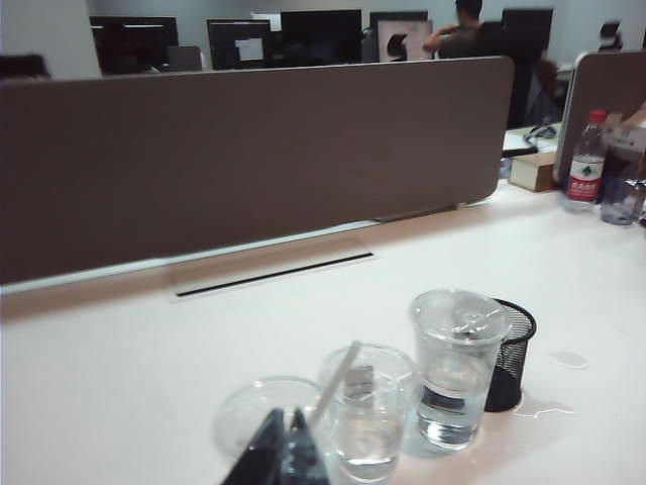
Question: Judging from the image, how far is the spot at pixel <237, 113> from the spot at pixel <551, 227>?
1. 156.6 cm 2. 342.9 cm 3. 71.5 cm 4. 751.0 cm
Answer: 3

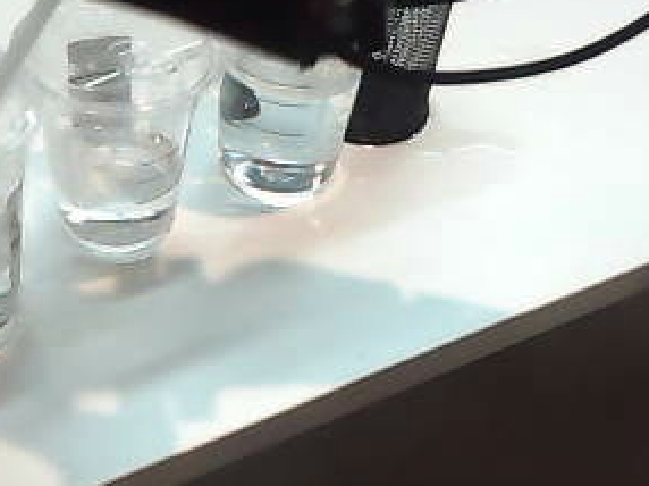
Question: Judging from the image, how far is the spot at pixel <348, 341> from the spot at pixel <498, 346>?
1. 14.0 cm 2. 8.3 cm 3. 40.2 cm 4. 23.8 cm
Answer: 2

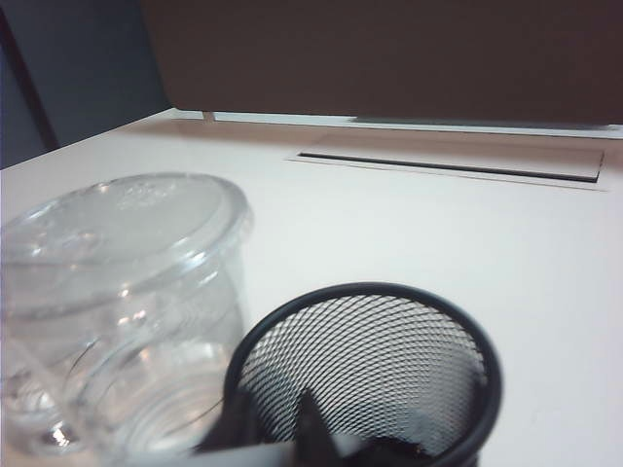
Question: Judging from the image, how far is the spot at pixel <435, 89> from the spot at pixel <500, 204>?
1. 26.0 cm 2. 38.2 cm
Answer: 1

